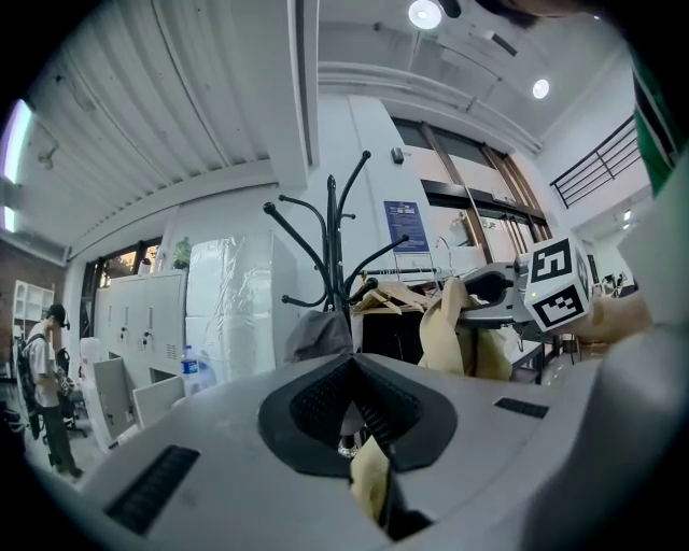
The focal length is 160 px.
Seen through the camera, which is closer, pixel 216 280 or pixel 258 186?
pixel 216 280

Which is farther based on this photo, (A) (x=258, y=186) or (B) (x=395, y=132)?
(B) (x=395, y=132)

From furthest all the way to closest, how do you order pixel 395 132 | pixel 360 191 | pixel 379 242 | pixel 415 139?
pixel 415 139, pixel 395 132, pixel 360 191, pixel 379 242

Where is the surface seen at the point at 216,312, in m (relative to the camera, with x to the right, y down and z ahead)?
(-0.513, 0.147, 0.531)

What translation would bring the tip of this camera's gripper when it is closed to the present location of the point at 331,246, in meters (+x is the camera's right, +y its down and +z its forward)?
(-0.049, -0.125, 0.292)

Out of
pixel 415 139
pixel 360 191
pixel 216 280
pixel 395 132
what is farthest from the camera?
pixel 415 139

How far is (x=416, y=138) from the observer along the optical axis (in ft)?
6.962

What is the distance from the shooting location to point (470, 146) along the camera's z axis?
236.3 centimetres

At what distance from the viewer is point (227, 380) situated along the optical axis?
481 mm

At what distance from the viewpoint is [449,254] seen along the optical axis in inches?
59.95

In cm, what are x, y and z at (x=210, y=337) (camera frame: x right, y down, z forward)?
(-54.2, 24.6, 50.9)

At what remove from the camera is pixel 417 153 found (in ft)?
6.481

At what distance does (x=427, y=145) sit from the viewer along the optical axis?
209.7cm

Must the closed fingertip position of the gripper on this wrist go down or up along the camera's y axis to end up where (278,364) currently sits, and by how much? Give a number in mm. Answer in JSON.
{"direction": "down", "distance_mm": 270}

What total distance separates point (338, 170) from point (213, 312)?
1392mm

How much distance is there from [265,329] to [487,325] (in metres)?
0.610

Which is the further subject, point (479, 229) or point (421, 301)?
point (479, 229)

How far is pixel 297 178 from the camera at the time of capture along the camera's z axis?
3.673ft

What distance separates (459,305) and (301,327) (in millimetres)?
261

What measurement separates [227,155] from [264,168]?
0.351m

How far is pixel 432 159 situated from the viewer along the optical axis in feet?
6.499

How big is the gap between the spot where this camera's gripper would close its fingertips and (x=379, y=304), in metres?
0.717

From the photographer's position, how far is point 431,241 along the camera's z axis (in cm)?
116.7

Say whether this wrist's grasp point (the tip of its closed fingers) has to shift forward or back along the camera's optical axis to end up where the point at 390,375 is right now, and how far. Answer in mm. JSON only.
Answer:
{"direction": "back", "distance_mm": 31}

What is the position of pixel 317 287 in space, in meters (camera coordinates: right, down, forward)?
(-0.191, 0.079, 1.007)

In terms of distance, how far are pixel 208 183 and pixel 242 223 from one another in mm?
597

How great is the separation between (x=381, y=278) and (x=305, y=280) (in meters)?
0.473
